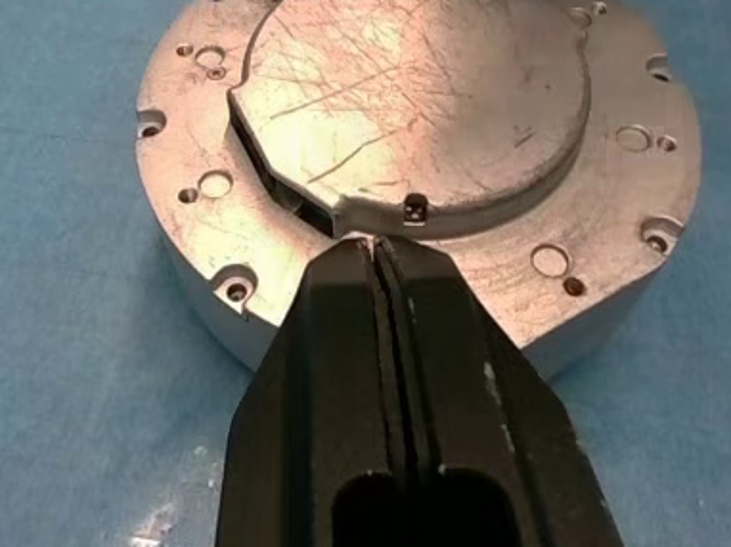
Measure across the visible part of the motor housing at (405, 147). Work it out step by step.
Physical size ≈ 9.5 cm
Edges: (137, 140), (700, 155)
Size in pixels = √((700 - 137)² + (155 - 140)²) = 563 px
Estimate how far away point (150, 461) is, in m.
0.13
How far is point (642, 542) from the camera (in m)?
0.12
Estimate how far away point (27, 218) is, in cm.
15.7
